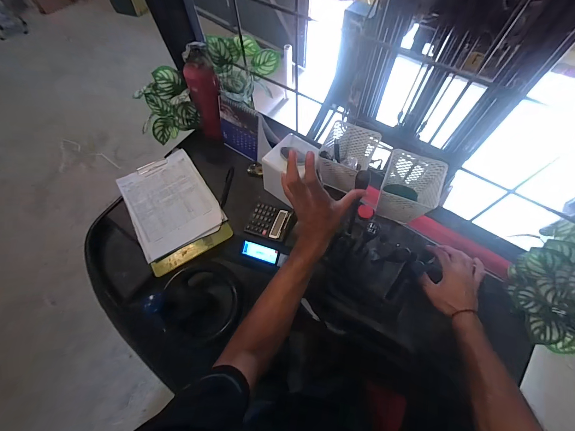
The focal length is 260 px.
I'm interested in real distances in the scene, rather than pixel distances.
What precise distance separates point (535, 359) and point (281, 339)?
2.54 metres

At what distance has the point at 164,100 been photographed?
2.525 ft

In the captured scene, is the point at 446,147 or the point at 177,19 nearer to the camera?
the point at 177,19

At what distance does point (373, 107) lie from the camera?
5.582 feet

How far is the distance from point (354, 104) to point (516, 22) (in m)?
0.79

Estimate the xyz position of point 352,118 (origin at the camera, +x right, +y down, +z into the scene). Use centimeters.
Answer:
(42.7, -63.3, 173.1)

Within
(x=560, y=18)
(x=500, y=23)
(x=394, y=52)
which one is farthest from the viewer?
(x=394, y=52)

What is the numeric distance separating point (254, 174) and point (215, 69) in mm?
305

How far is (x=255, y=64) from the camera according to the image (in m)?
0.68

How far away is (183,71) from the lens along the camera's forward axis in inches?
28.21

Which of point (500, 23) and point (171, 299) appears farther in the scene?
point (500, 23)

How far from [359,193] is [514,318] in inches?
16.16

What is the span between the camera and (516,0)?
3.529 ft

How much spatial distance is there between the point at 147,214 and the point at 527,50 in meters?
1.63

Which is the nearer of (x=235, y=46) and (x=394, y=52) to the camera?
(x=235, y=46)

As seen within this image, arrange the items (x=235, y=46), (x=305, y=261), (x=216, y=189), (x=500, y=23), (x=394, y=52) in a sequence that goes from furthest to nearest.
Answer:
1. (x=394, y=52)
2. (x=500, y=23)
3. (x=216, y=189)
4. (x=235, y=46)
5. (x=305, y=261)

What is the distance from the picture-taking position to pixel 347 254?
0.63 m

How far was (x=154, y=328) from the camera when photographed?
616 millimetres

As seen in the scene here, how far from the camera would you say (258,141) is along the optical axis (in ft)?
2.57

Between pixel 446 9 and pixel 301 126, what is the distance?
1.52 meters

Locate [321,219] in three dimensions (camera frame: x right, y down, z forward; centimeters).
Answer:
(6.2, 0.7, 48.2)

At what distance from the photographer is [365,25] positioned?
4.464ft

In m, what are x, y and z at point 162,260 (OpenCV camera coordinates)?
(-0.332, 0.119, 0.699)
